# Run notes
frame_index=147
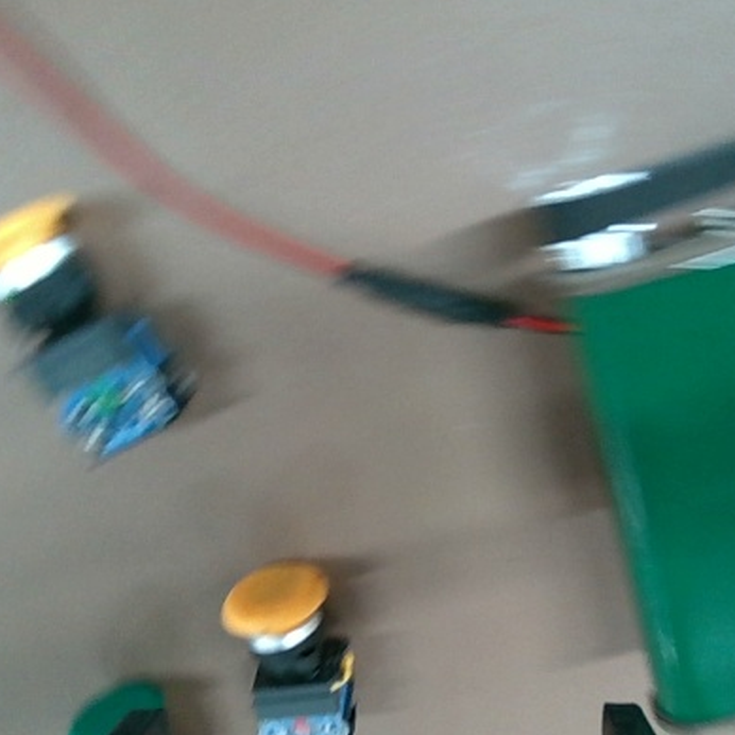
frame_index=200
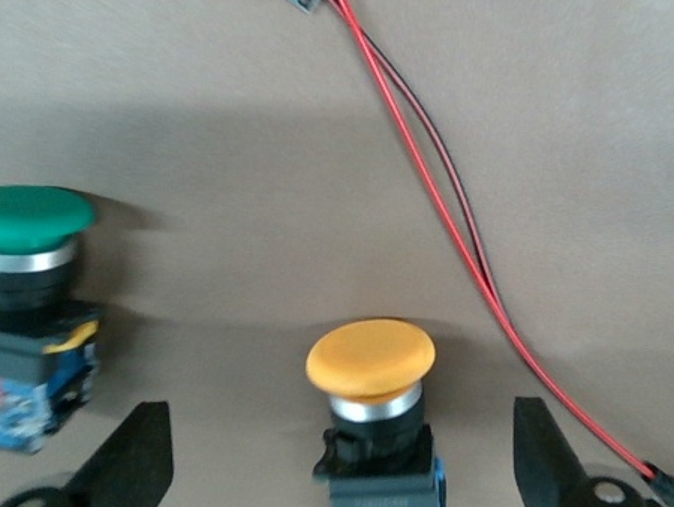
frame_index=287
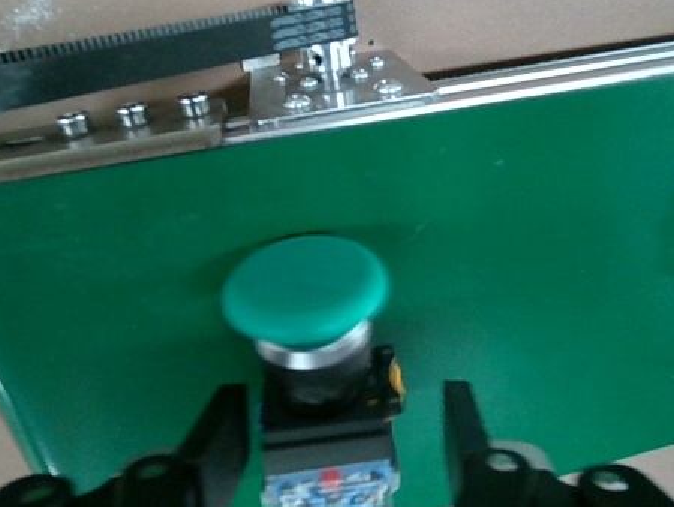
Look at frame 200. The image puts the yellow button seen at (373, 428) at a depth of 17 cm.
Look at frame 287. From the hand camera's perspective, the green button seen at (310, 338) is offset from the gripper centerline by 3 cm up.
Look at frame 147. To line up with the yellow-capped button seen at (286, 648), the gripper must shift left.
